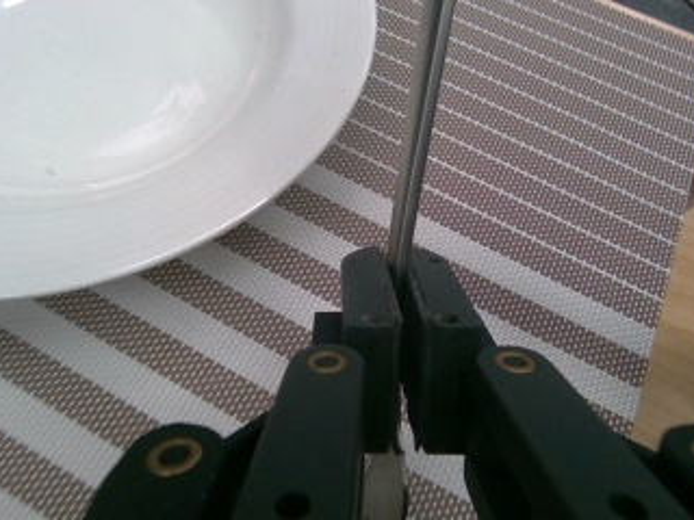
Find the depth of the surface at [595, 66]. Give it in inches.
8.2 inches.

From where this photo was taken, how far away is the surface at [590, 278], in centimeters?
16.7 centimeters.

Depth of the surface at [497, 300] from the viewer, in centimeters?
16.1 centimeters.

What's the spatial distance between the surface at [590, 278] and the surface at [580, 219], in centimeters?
2.3 centimeters.

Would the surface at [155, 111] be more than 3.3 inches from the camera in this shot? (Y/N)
Y.

